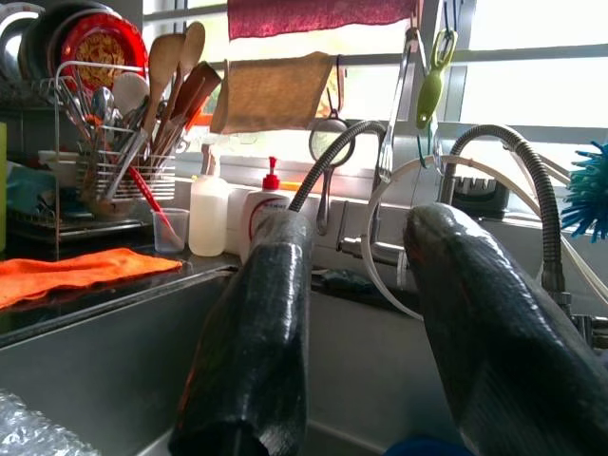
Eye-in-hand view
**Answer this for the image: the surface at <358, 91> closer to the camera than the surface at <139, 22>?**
yes

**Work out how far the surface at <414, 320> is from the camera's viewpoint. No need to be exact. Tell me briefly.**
Looks like 517 mm.

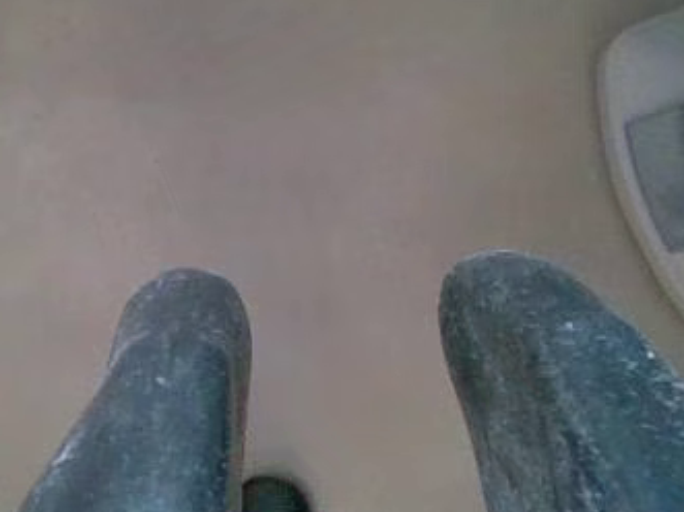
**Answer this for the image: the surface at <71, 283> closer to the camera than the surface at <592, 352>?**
no

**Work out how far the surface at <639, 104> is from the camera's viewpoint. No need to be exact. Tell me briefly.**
Looks like 625 mm.

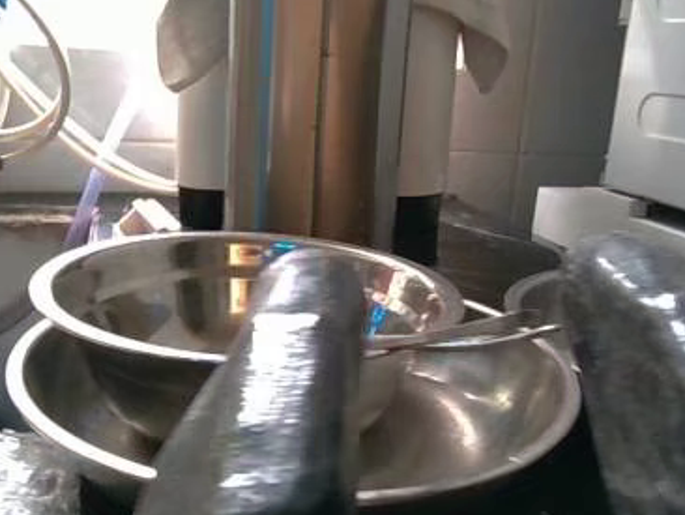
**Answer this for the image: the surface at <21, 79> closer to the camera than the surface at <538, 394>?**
no

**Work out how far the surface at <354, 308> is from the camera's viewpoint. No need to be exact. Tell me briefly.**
Looks like 89 mm.

